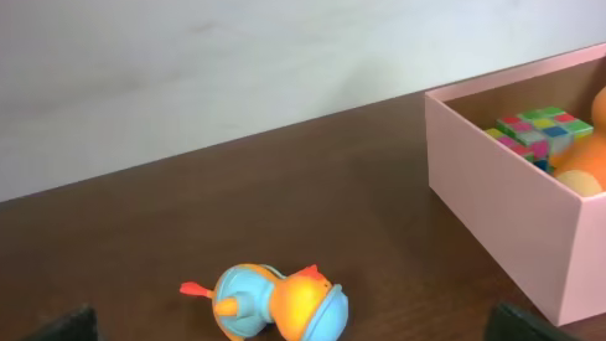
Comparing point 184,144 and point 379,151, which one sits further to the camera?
point 184,144

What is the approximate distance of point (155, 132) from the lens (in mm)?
605

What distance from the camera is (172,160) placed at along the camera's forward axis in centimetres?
60.7

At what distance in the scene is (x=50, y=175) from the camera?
0.609 metres

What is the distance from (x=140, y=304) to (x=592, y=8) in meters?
0.746

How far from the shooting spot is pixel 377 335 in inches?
11.11

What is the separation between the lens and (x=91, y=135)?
1.939ft

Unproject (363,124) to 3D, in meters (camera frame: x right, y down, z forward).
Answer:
(0.086, -0.065, 0.577)

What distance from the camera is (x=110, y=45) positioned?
54.0cm

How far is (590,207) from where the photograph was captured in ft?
0.675

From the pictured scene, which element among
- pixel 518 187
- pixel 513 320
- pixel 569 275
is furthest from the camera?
pixel 518 187

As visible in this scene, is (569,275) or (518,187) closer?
(569,275)

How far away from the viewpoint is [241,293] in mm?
276

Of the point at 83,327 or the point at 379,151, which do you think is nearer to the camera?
the point at 83,327

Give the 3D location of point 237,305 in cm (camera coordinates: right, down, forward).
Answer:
(-4.5, 9.3, 27.2)

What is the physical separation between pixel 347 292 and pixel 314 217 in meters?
0.108

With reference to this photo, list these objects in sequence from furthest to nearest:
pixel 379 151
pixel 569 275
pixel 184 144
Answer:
pixel 184 144 > pixel 379 151 > pixel 569 275

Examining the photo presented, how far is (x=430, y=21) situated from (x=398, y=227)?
360 mm

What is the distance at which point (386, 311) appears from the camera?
0.979 feet

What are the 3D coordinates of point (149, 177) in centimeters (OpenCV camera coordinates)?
(-22.0, 1.1, 57.3)

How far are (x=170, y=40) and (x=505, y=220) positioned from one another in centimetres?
46.8

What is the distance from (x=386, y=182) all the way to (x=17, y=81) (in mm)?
507

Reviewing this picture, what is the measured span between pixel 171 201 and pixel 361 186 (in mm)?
238
